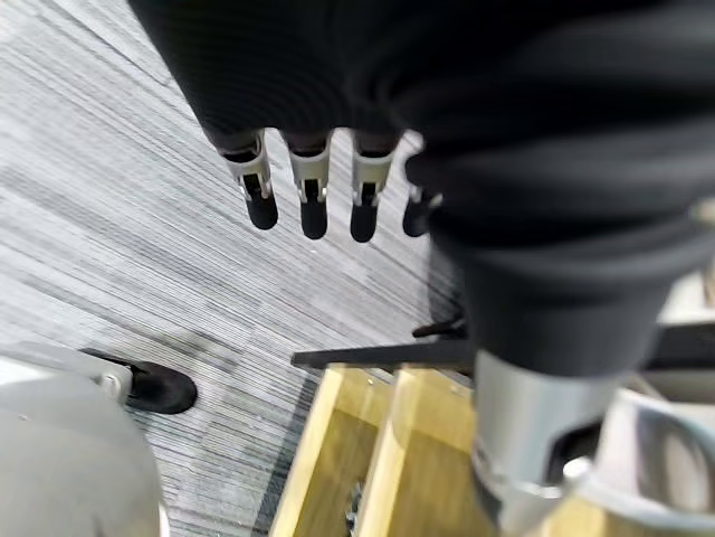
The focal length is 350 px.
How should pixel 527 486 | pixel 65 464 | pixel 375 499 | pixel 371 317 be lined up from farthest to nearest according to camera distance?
pixel 371 317 → pixel 375 499 → pixel 65 464 → pixel 527 486

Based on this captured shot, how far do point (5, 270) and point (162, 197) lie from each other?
226mm

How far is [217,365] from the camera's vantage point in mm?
576

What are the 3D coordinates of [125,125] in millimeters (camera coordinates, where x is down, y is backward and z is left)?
(-266, -564, 385)

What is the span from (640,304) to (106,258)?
25.17 inches

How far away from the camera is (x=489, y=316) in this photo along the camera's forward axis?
2.03 inches

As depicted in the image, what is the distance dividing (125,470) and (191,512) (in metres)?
0.479

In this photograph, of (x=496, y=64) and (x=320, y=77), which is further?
(x=320, y=77)

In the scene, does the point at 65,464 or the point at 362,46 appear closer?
the point at 362,46

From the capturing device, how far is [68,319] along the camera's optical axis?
0.490 meters

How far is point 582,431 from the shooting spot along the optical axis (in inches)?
2.20

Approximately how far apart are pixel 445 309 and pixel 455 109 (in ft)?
2.855

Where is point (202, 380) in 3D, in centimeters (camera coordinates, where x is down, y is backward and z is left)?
(14.7, -56.2, 25.8)

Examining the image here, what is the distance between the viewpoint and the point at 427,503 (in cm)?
39.8

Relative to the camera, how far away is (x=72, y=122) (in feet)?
1.728

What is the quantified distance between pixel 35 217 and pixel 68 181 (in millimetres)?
69

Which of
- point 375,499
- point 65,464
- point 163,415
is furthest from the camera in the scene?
point 163,415

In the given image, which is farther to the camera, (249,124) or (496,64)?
(249,124)

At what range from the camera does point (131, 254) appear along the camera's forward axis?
0.540m

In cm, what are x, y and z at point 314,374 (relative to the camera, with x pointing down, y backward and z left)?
(16.2, -66.3, 9.2)

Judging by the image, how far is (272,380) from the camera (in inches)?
24.37

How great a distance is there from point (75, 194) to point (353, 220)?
0.560 m

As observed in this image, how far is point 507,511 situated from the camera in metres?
0.069
